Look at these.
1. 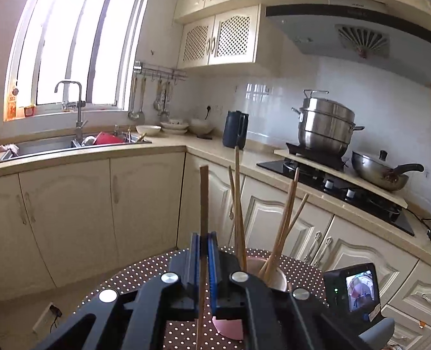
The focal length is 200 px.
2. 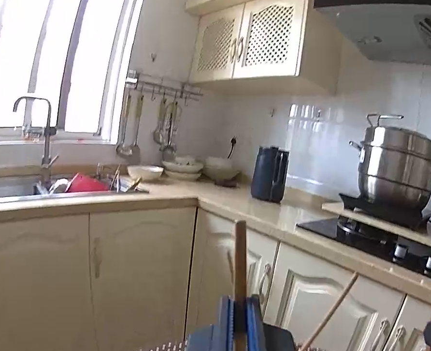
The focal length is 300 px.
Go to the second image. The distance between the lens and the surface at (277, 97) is 162.4 cm.
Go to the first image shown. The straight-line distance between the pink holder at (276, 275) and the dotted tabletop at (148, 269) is 23.8 cm.
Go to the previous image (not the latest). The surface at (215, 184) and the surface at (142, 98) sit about 93.1 cm from each other.
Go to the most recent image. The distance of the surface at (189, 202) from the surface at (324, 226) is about 51.1 cm.
